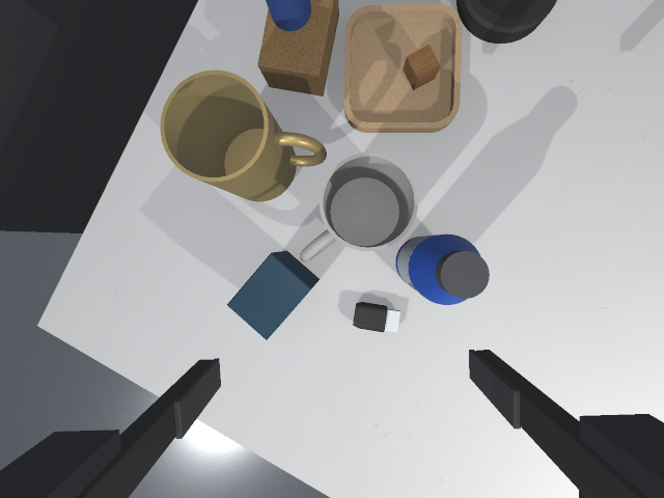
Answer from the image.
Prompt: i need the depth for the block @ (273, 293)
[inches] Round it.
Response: 11

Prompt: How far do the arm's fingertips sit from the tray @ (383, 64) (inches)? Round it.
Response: 12

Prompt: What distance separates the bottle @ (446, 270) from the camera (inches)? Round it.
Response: 8

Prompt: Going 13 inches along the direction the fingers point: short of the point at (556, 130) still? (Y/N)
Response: N

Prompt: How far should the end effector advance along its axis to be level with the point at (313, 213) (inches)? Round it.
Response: 8

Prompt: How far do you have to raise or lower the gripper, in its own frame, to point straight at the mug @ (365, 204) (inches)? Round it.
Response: 3 up

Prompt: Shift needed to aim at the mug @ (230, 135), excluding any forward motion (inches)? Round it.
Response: 4 to the left, 6 up

